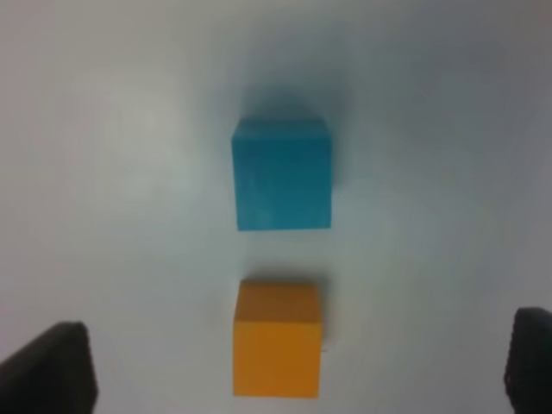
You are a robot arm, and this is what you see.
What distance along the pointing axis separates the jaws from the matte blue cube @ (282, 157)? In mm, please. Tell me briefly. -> 107 millimeters or so.
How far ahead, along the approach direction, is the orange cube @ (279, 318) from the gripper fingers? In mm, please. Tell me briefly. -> Around 103 millimeters forward.
